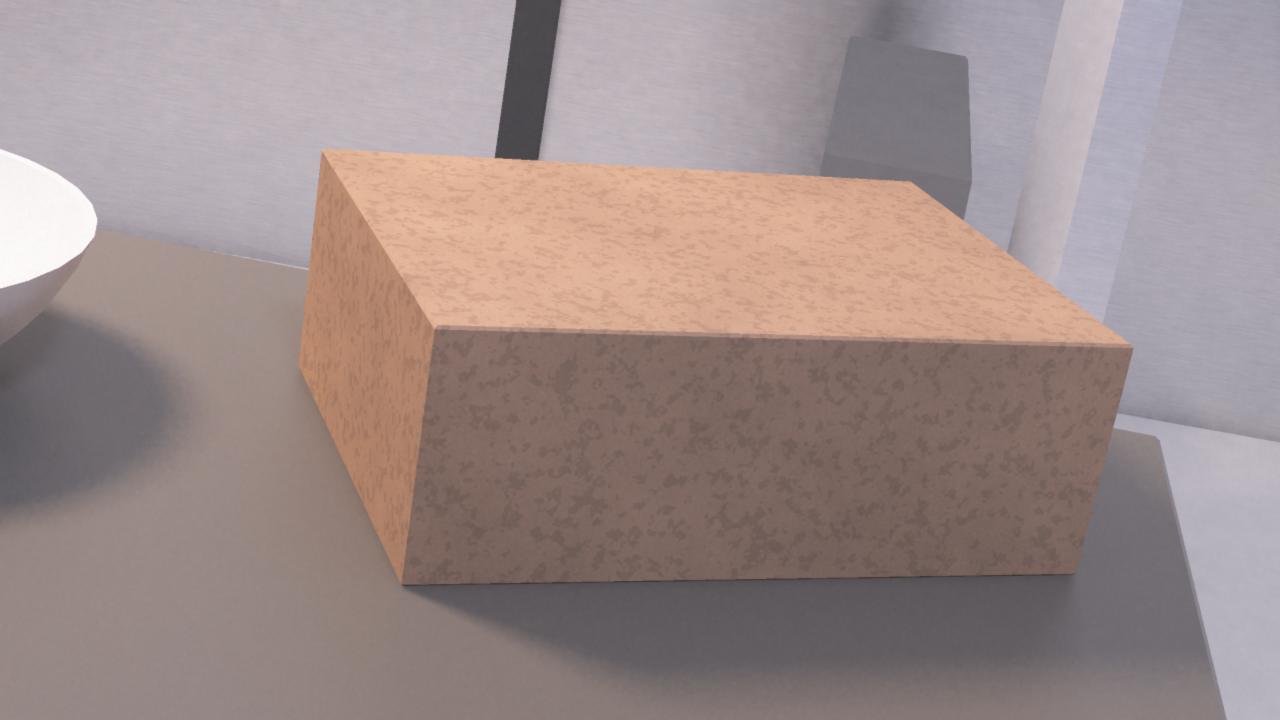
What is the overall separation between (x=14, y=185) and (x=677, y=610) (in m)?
0.247

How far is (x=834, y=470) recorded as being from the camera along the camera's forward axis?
0.551 meters

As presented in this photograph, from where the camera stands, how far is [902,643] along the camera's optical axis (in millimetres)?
537

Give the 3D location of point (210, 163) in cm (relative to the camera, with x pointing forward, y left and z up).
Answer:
(280.1, 55.6, 25.4)

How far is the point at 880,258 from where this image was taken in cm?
60.2

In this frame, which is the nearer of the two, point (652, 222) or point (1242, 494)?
point (652, 222)

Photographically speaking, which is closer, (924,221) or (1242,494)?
(924,221)

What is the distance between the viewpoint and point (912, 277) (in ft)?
1.936

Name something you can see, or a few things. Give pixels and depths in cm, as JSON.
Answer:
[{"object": "box", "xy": [694, 376], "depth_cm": 52.6}]

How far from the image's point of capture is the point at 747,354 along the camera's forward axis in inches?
20.82

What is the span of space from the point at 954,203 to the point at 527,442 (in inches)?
56.68

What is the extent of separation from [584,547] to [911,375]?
0.306 ft

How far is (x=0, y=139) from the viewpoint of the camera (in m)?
2.815

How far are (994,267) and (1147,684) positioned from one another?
132 millimetres

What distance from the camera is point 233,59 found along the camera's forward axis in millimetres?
2750

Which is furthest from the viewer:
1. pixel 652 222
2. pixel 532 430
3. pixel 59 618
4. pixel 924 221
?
pixel 924 221

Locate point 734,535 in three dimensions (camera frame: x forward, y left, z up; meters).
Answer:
(0.549, -0.024, -0.044)

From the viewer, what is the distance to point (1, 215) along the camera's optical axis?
0.637m
